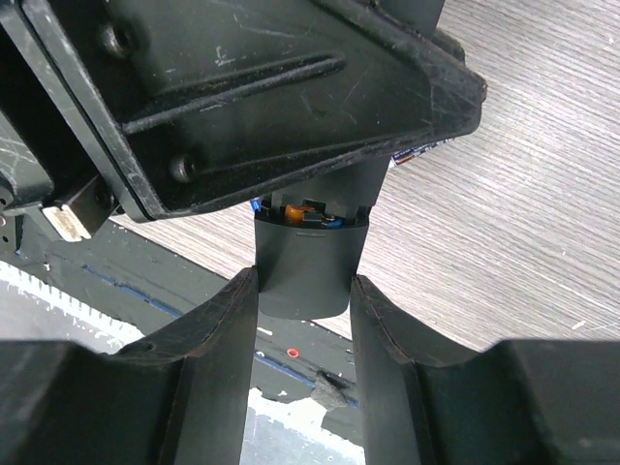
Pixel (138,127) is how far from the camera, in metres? The depth is 0.078m.
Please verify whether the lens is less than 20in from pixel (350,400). Yes.
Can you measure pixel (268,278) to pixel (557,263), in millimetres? roughly 180mm
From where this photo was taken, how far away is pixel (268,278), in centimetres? The camera is 14.4cm from pixel (268,278).
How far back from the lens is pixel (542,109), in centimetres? Looks like 18.9cm.
